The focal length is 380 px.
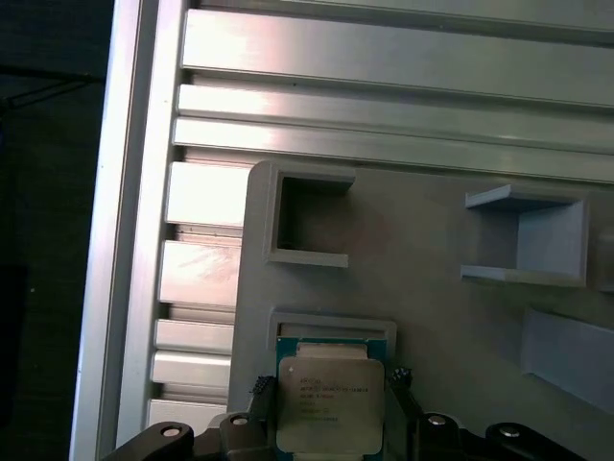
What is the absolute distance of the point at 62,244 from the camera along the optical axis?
100.0 centimetres

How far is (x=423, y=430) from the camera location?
109 mm

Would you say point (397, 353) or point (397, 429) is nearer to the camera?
point (397, 429)

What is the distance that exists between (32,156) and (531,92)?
1185 mm

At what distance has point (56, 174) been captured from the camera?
100.7cm

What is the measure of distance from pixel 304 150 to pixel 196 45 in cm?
7.8

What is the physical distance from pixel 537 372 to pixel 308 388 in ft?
0.361

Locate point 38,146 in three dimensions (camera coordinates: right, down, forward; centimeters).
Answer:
(-71.6, -23.9, 100.9)

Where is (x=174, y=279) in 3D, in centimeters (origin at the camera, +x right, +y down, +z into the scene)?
(-6.6, 2.2, 19.0)

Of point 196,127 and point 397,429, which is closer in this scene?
point 397,429

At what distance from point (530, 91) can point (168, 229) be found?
199mm

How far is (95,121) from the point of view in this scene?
3.319 feet

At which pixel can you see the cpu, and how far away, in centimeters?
(326, 373), 15.2 centimeters

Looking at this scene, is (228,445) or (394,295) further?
(394,295)

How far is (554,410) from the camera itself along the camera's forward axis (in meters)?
0.185

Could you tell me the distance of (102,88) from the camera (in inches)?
39.97

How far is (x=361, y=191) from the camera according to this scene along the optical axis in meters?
0.187

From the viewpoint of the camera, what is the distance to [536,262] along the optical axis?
0.170 metres
